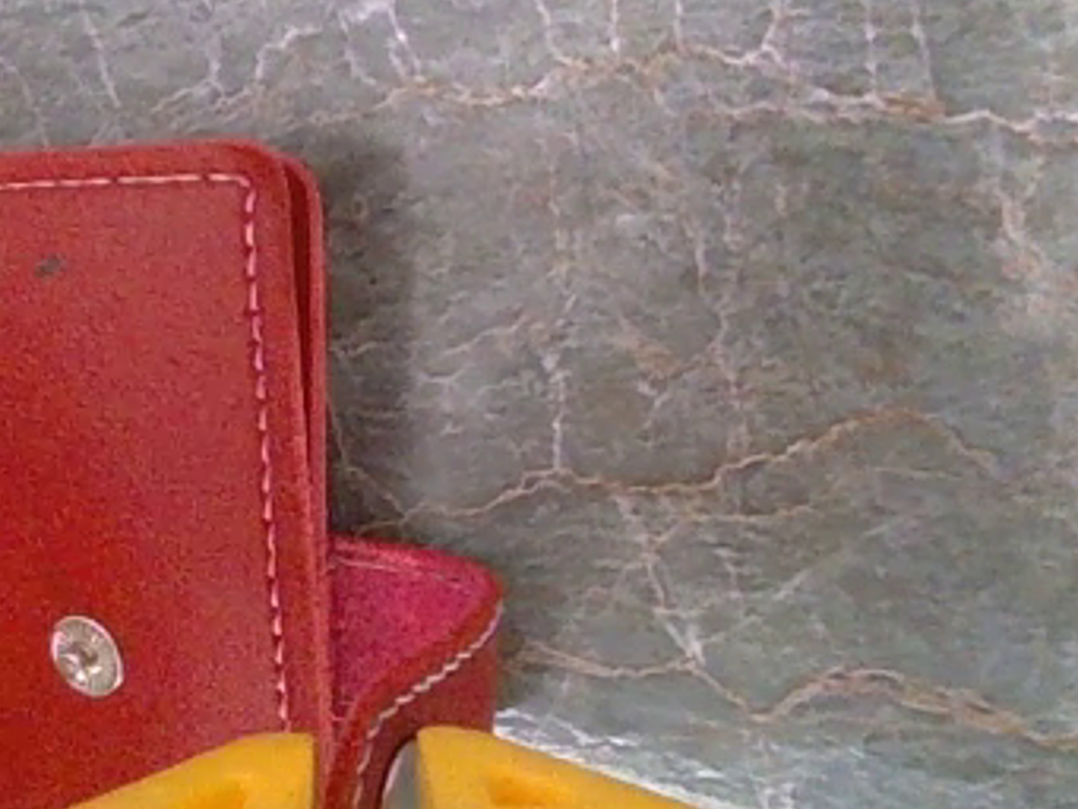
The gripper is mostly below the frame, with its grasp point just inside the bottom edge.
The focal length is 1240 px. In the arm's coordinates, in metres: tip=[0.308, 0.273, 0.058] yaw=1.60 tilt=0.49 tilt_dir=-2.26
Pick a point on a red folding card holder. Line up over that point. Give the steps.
Red folding card holder: at (23, 377)
Where the gripper would land: (430, 695)
Offset right in the picture ≈ -0.041 m
Offset up in the picture ≈ 0.025 m
Picture right, in the arm's axes = (cos(yaw), sin(yaw)) = (cos(1.60), sin(1.60)) = (-0.029, 1.000)
Picture up, in the arm's axes = (-sin(yaw), cos(yaw)) = (-1.000, -0.029)
Move = offset right × picture right + offset up × picture up = -0.041 × (-0.029, 1.000) + 0.025 × (-1.000, -0.029) = (-0.024, -0.042) m
Target = tip + move = (0.308, 0.273) + (-0.024, -0.042) = (0.284, 0.231) m
Distance to move = √((-0.024)² + (-0.042)²) = 0.048 m
Lined up before moving (within 0.02 m)? 0.048 ≥ 0.02, so no
